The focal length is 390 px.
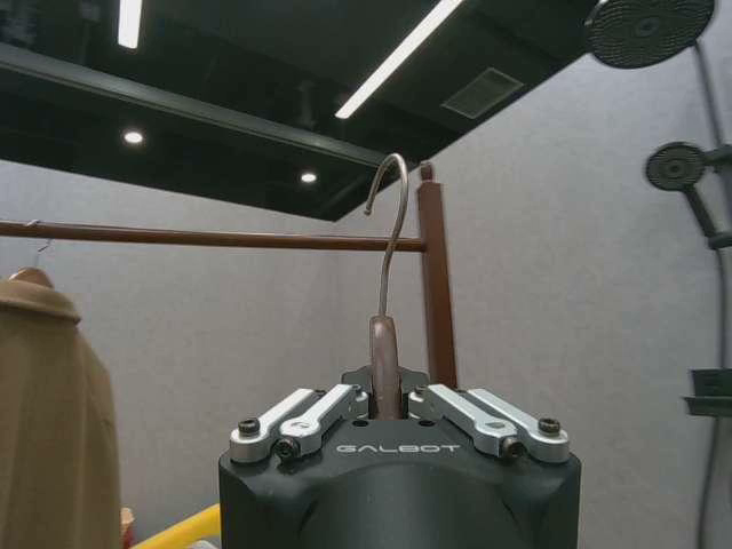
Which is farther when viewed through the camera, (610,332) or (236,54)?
(236,54)

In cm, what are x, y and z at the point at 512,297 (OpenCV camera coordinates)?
(40.0, 6.6, 105.2)

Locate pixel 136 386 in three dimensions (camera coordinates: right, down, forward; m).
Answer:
(-1.049, 0.523, 1.802)

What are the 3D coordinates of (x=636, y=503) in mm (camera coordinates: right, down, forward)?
(551, 467, 785)

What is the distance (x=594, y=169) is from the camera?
93.5 centimetres

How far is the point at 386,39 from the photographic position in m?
3.283

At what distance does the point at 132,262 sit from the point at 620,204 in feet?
6.452

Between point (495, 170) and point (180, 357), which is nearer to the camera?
point (495, 170)

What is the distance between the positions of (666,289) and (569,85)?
1.867ft

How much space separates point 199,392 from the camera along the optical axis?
192.8cm

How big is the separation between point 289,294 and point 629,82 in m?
1.236

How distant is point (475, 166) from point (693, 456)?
34.10 inches

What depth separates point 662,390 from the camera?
779 millimetres

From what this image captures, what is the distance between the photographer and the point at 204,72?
3.308 meters

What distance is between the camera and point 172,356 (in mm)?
1894

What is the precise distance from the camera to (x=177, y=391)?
1.873m

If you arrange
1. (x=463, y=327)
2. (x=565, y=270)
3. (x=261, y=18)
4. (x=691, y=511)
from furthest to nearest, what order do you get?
(x=261, y=18)
(x=463, y=327)
(x=565, y=270)
(x=691, y=511)

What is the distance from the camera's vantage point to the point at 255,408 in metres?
1.968

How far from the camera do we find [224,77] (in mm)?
3362

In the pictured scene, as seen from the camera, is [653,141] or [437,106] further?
[437,106]

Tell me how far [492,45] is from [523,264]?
3.017 metres

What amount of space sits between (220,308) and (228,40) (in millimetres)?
2551

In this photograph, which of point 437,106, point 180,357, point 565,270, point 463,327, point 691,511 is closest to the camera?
point 691,511
